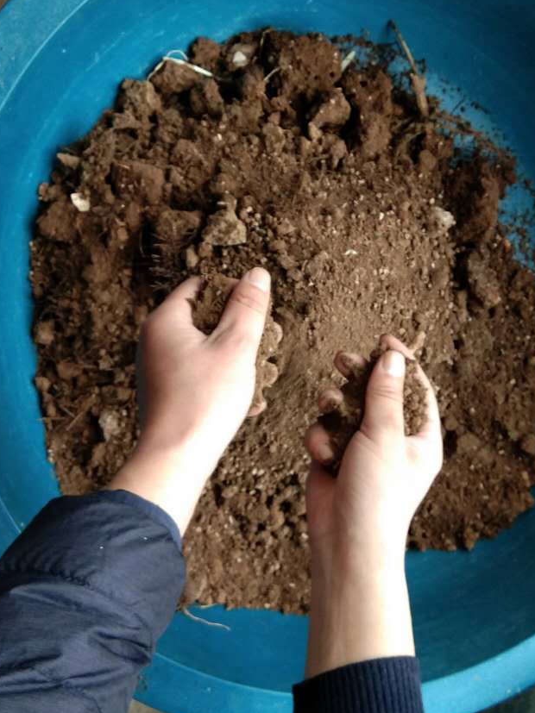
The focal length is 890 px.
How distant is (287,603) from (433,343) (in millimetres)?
337

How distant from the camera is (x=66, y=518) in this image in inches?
28.4

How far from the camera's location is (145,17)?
1.01 metres

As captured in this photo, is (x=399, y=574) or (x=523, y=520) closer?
(x=399, y=574)

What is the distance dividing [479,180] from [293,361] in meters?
0.33

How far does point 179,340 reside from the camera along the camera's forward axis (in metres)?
0.84

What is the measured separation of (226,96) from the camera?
1.04m

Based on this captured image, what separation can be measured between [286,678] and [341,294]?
427 millimetres

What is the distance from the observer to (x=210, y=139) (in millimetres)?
991

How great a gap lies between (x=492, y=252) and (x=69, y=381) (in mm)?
509

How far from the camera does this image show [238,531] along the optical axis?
1.02m

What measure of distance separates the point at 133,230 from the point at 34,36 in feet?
0.73

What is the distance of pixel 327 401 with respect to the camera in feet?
2.79

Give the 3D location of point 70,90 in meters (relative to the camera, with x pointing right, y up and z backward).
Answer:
(-0.22, 0.30, -1.01)

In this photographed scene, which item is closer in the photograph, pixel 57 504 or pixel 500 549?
pixel 57 504

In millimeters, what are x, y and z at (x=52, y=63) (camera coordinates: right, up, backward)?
(-226, 308, -932)

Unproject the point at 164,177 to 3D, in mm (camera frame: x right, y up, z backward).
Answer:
(-114, 199, -985)

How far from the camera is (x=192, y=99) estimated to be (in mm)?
1012

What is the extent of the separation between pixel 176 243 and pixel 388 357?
27cm

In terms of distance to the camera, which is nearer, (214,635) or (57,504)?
(57,504)

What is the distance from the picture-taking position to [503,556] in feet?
3.50
